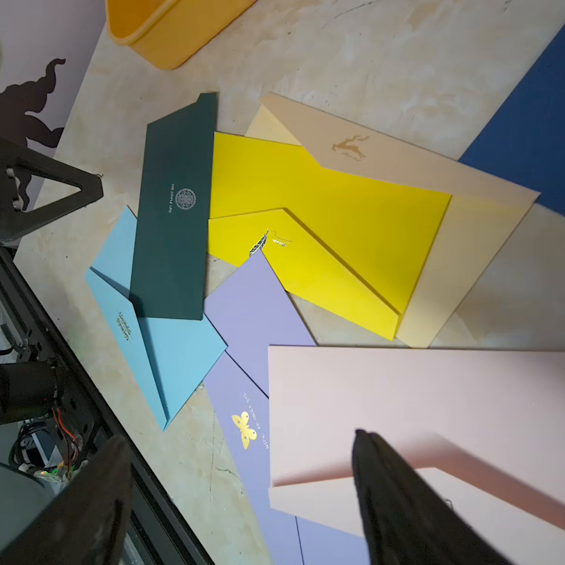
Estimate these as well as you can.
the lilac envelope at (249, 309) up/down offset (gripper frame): Down 6 centimetres
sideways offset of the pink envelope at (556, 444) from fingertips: Right 16 centimetres
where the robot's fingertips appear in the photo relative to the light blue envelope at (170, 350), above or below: Below
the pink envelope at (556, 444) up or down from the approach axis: Down
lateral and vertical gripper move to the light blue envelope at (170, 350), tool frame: Left 7 centimetres, down 12 centimetres
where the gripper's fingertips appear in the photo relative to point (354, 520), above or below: Above
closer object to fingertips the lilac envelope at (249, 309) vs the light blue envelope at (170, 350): The lilac envelope
